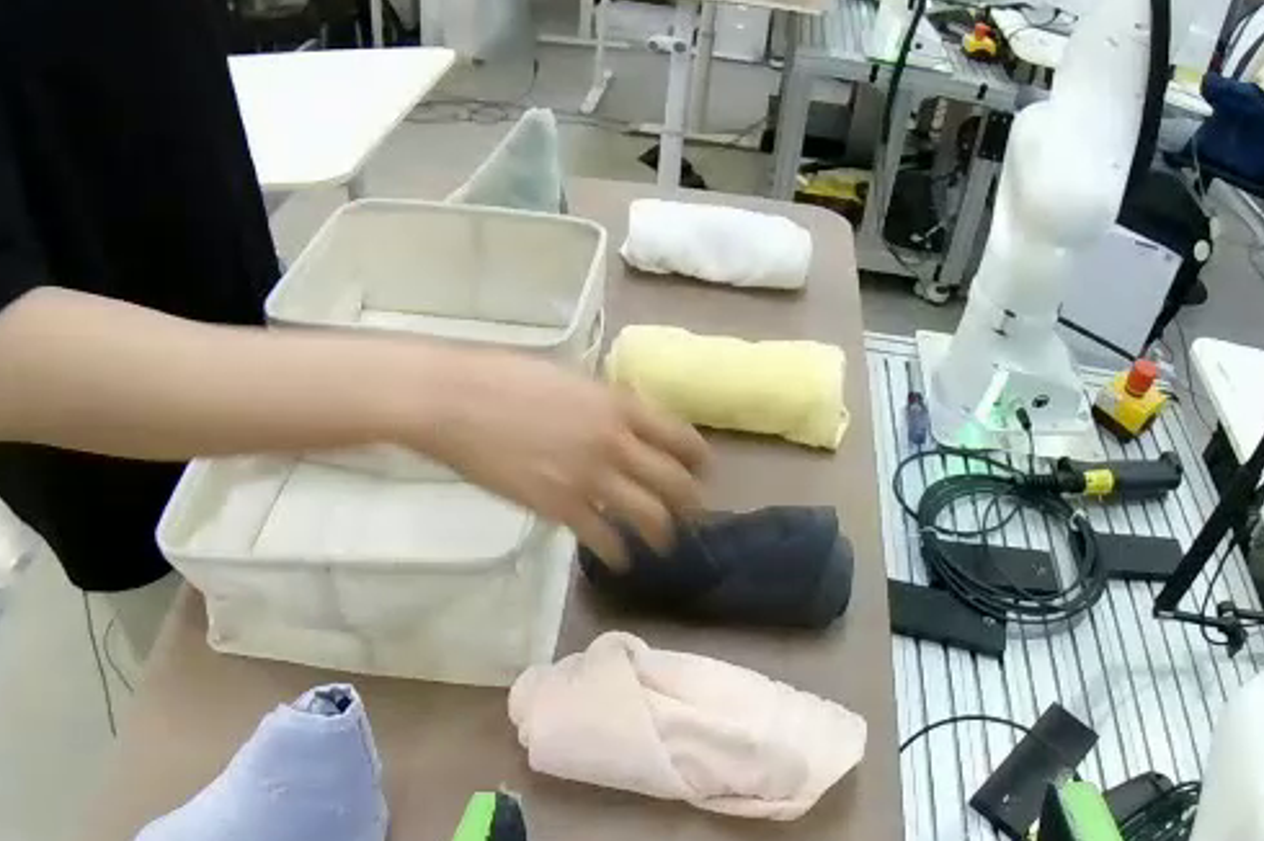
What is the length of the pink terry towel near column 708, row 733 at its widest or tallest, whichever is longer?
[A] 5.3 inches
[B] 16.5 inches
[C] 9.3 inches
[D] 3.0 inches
C

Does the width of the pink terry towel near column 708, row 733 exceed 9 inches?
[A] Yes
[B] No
B

